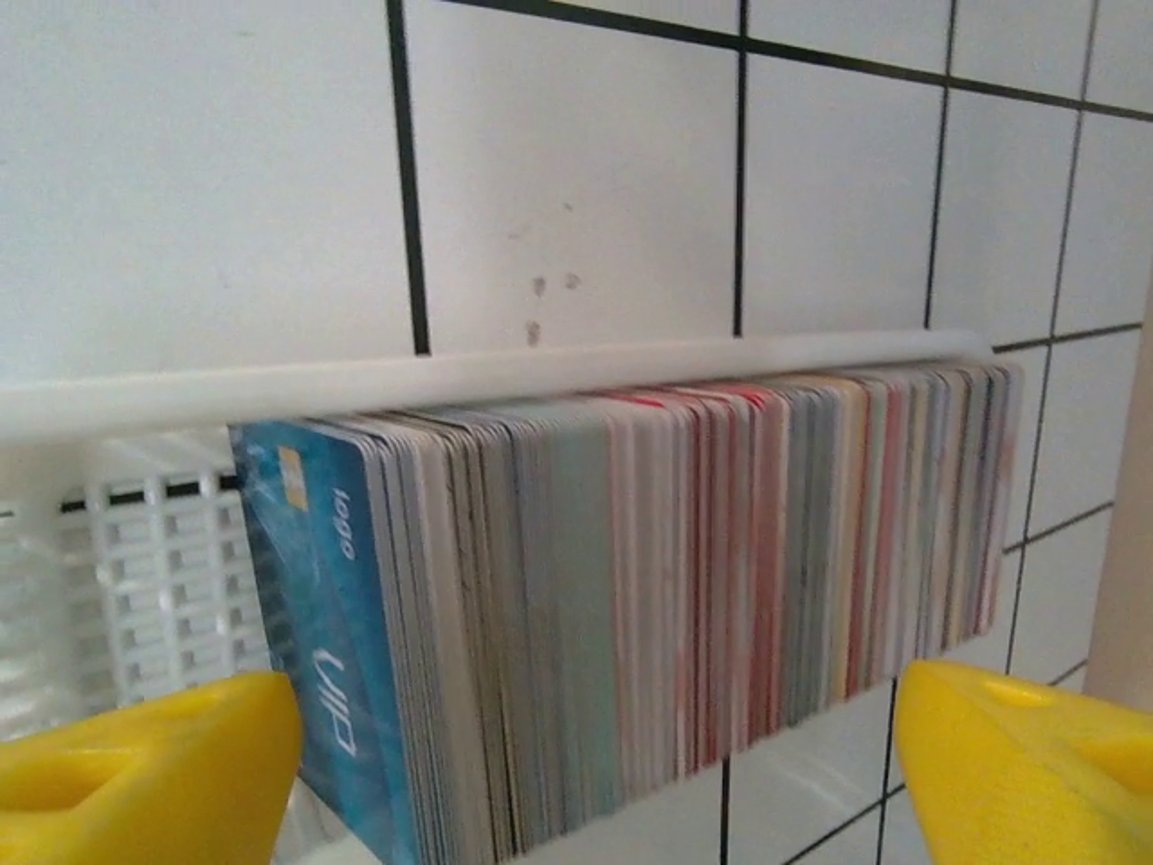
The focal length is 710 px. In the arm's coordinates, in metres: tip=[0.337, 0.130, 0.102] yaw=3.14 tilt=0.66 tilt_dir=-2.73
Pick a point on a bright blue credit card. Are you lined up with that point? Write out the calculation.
Bright blue credit card: at (334, 615)
Spot straight below the gripper: (481, 617)
Error right in the picture ≈ -0.019 m
Error up in the picture ≈ 0.000 m
Picture right, in the arm's axes = (cos(yaw), sin(yaw)) = (cos(3.14), sin(3.14)) = (-1.000, 0.002)
Picture up, in the arm's axes = (-sin(yaw), cos(yaw)) = (-0.002, -1.000)
Move = error right * picture right + error up * picture up = -0.019 * (-1.000, 0.002) + 0.000 * (-0.002, -1.000) = (0.019, 0.000) m
Goal = tip + move = (0.337, 0.130) + (0.019, 0.000) = (0.356, 0.130) m
Length of the move = sqrt(0.019^2 + 0.000^2) = 0.019 m
Lined up (within 0.02 m)? 0.019 < 0.02, so yes
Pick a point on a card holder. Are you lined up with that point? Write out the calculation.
Card holder: at (543, 370)
Spot straight below the gripper: (481, 617)
Error right in the picture ≈ 0.023 m
Error up in the picture ≈ 0.038 m
Picture right, in the arm's axes = (cos(yaw), sin(yaw)) = (cos(3.14), sin(3.14)) = (-1.000, 0.002)
Picture up, in the arm's axes = (-sin(yaw), cos(yaw)) = (-0.002, -1.000)
Move = error right * picture right + error up * picture up = 0.023 * (-1.000, 0.002) + 0.038 * (-0.002, -1.000) = (-0.023, -0.038) m
Goal = tip + move = (0.337, 0.130) + (-0.023, -0.038) = (0.314, 0.092) m
Length of the move = sqrt((-0.023)^2 + (-0.038)^2) = 0.044 m
Lined up (within 0.02 m)? 0.044 >= 0.02, so no
